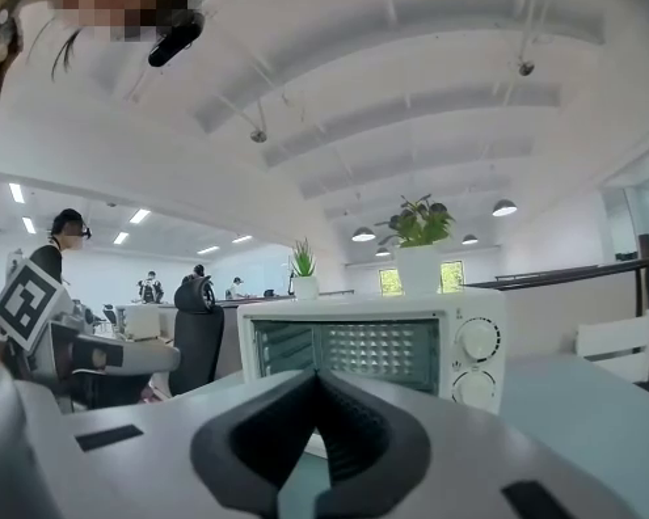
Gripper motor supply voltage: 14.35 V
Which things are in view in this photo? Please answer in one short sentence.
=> The view includes a white countertop oven, two potted plants, a black gripper, ceiling lamps, several people and a black-and-white square marker.
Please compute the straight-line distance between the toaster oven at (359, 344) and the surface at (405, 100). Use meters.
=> About 3.40 metres.
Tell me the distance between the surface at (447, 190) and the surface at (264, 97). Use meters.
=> About 4.06 metres.
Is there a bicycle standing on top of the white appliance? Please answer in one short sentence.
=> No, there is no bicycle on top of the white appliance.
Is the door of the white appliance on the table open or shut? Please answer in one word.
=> Shut
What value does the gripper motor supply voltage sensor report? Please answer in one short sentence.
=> The gripper motor supply voltage is reported as 14.35 V.
